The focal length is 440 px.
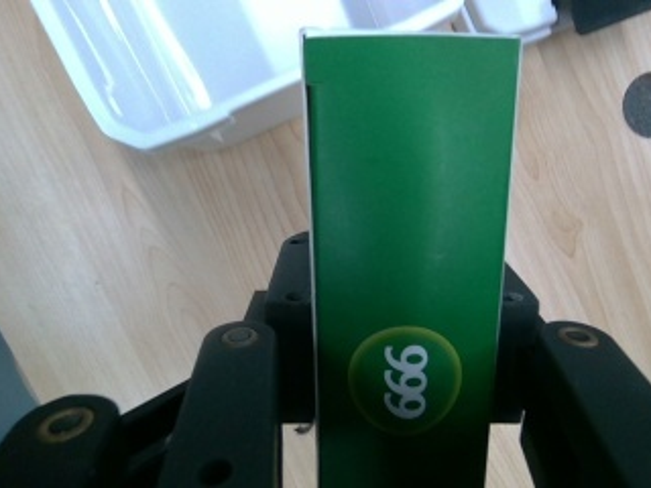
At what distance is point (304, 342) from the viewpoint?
0.08m

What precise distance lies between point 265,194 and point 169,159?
71 millimetres

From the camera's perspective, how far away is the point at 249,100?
195 millimetres

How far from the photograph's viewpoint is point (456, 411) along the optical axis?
74 millimetres

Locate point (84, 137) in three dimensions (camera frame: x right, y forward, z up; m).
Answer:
(-0.168, 0.316, 0.075)

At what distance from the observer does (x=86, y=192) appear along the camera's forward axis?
0.32m

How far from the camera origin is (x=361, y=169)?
0.07 metres

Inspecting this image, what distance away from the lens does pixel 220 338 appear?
75mm

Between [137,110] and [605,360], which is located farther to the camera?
[137,110]

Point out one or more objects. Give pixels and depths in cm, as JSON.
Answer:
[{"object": "tabletop", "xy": [100, 245], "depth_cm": 32.4}, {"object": "green box", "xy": [409, 234], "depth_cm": 6.7}, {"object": "white bin", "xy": [222, 62], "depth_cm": 31.0}]

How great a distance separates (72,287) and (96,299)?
0.02 meters

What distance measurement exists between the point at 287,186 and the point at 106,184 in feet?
0.42

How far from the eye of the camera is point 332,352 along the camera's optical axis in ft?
0.24

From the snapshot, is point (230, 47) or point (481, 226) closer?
point (481, 226)

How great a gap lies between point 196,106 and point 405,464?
11.44 inches

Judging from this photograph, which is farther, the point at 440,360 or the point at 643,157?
the point at 643,157

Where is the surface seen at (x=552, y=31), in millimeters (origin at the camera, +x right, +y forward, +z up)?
(156, 295, 146)

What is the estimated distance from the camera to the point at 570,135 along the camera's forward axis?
0.32m
